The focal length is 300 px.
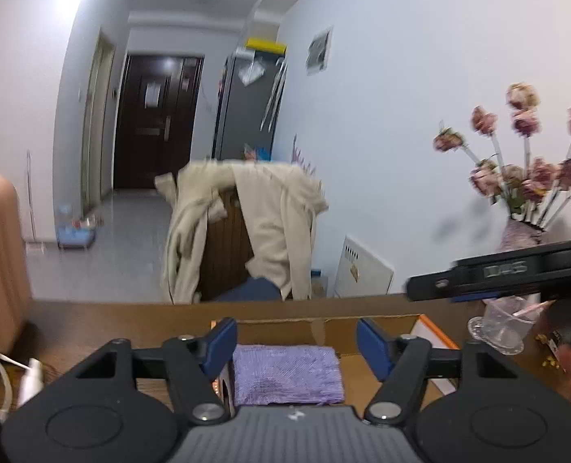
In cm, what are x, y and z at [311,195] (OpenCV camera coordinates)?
(9.2, -12.8, 106.3)

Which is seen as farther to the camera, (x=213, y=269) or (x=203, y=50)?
(x=203, y=50)

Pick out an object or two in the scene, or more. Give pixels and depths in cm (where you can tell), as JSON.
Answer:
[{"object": "open cardboard box", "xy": [380, 323]}, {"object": "clear plastic cup", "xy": [502, 323]}, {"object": "beige coat", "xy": [258, 221], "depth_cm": 103.2}, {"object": "folded purple knit cloth", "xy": [287, 374], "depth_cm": 33.9}]

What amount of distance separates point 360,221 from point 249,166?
68.5 cm

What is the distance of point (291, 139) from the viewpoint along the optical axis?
243.2cm

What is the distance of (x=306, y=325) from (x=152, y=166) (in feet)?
14.37

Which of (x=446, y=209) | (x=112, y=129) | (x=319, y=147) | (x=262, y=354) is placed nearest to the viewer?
(x=262, y=354)

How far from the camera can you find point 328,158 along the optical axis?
1.83m

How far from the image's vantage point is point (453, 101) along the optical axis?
0.90 metres

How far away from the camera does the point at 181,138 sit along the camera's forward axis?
4164 mm

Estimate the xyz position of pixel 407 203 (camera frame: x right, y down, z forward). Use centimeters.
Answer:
(49.1, -11.7, 115.0)

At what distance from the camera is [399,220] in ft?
3.93

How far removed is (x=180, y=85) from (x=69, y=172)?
228.6 cm

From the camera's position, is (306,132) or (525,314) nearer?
(525,314)

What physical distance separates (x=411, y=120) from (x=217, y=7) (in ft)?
11.21

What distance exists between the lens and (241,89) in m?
2.64

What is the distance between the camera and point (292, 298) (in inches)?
42.37

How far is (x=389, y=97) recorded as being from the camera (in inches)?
49.49
